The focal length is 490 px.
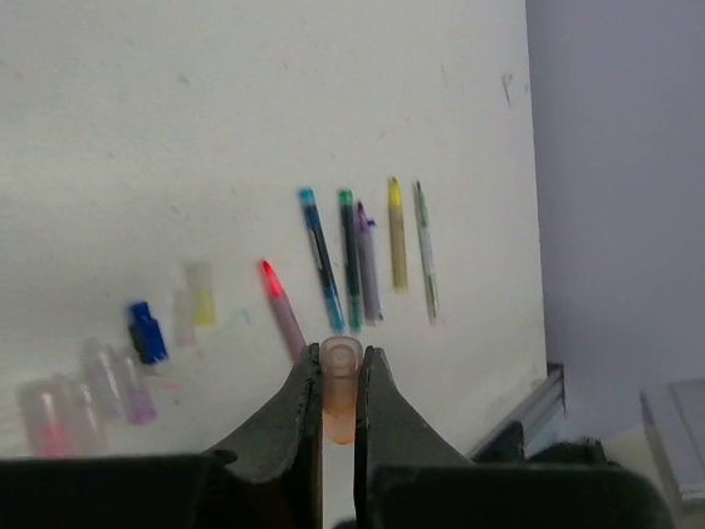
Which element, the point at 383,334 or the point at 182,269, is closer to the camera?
the point at 182,269

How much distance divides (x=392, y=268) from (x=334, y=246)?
0.08 metres

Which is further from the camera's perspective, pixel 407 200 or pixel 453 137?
pixel 453 137

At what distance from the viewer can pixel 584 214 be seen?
0.74m

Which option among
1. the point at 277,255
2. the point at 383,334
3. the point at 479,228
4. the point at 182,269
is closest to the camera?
the point at 182,269

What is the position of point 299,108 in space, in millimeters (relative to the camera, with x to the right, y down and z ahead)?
(-39, -115, 365)

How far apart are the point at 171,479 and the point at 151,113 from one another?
28.3cm

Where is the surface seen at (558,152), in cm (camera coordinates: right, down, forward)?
(32.3, -17.5, 75.1)

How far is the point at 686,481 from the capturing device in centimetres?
14.6

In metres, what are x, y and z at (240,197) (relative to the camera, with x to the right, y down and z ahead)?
(-0.073, -0.043, 0.324)

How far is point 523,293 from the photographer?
690 mm

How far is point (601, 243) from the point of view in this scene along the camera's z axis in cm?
73.0

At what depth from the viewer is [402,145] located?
463mm

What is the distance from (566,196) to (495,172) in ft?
0.66

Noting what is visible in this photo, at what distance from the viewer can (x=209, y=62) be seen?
307 millimetres

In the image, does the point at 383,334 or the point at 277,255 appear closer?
the point at 277,255

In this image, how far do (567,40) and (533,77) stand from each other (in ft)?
0.22

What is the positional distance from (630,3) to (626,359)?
0.52 m

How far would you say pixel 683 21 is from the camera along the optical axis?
0.63m

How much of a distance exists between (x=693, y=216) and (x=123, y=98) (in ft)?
2.32

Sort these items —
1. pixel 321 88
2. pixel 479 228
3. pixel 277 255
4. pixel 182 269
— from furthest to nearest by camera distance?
pixel 479 228
pixel 321 88
pixel 277 255
pixel 182 269

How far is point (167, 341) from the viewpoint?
11.18 inches

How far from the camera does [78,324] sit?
0.25m
